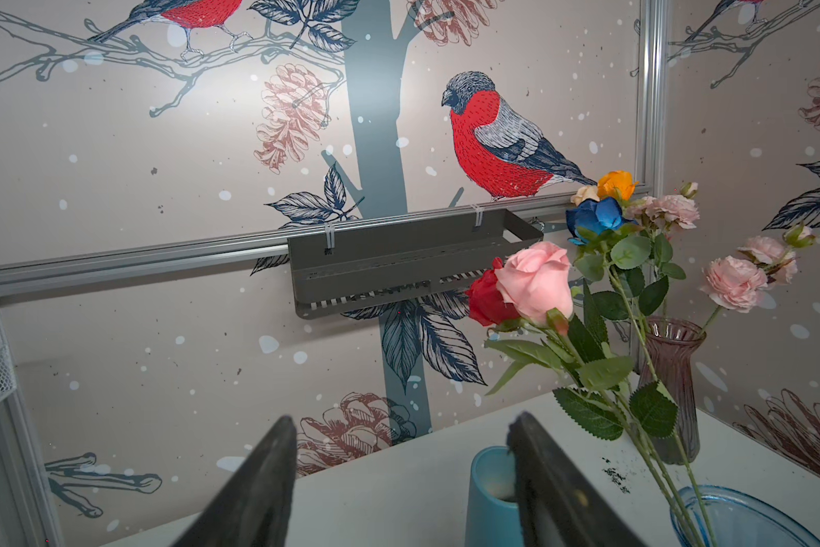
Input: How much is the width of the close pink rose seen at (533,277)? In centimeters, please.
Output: about 4.9 cm
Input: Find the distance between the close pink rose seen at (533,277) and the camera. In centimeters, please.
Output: about 25.1 cm
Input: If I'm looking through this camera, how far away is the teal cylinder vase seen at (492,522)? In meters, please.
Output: about 0.323 m
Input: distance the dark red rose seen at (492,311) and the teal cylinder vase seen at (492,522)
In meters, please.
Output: about 0.193 m
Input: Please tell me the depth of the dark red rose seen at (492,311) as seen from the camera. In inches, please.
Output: about 11.5 in
